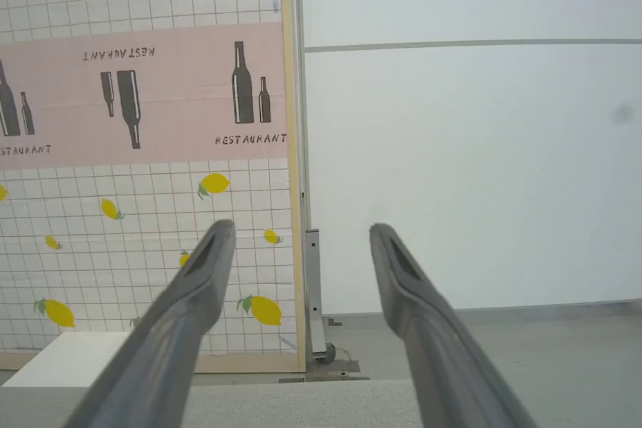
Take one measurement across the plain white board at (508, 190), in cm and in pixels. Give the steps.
Physical size ≈ 68.6 cm
Opposite edges: (503, 46), (513, 306)
Size in the image = √((513 − 503)² + (306 − 46)²) = 260 px
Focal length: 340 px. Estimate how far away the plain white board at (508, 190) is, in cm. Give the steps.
Depth = focal length × physical size ÷ size in the image = 340 × 68.6 ÷ 260 = 89.7 cm
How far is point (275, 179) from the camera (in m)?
0.754
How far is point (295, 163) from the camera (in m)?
0.745
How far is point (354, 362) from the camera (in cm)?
86.1
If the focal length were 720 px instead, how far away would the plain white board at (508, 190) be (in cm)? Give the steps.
Depth = focal length × physical size ÷ size in the image = 720 × 68.6 ÷ 260 = 190.0 cm
